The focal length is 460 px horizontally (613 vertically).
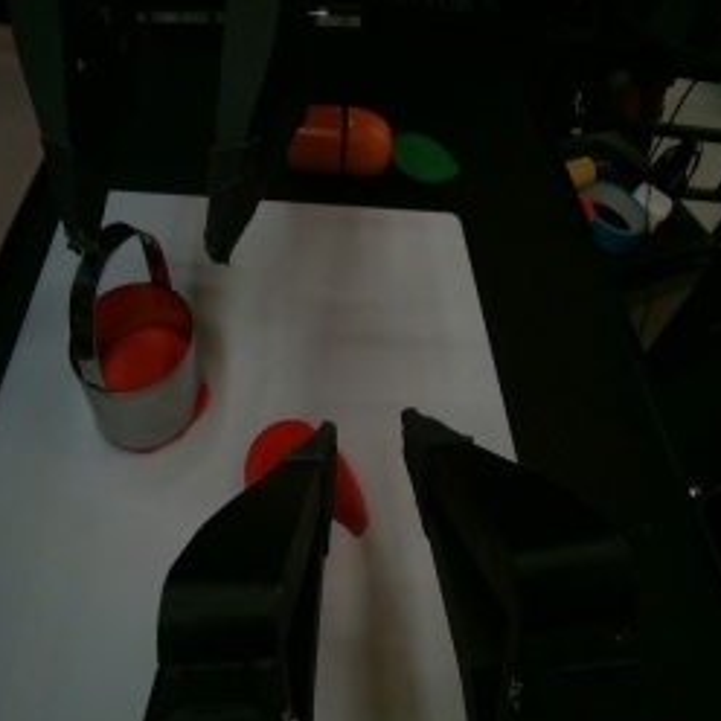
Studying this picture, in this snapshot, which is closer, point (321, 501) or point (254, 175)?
point (321, 501)

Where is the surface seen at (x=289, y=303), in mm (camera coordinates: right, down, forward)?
(-44, -26, 282)

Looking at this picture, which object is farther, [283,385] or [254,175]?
[283,385]

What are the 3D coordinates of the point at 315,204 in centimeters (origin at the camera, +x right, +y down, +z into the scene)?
(-3.2, -8.4, 32.8)

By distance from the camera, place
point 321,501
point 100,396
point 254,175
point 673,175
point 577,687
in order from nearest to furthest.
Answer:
point 577,687 < point 321,501 < point 254,175 < point 100,396 < point 673,175

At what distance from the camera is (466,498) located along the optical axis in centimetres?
9.1

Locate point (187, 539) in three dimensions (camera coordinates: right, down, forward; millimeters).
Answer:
(-80, 62, 209)

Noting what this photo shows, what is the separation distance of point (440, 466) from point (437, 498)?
0.010m

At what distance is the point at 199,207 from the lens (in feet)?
1.031

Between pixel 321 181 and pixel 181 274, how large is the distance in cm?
11.7

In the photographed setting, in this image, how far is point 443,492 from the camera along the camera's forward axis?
0.354 ft

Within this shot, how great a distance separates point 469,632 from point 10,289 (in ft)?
0.948

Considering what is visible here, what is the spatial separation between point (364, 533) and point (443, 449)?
4.64 inches

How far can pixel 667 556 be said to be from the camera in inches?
9.07

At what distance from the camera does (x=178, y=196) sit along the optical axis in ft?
1.042

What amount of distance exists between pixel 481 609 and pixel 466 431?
0.151 metres

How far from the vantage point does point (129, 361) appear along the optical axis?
20.9 centimetres

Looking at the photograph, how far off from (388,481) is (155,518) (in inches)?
4.44

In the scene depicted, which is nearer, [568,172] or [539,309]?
[539,309]

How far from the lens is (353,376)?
0.857 ft

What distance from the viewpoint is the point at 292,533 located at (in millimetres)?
82

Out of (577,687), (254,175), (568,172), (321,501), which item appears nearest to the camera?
(577,687)

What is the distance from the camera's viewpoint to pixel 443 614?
0.205m
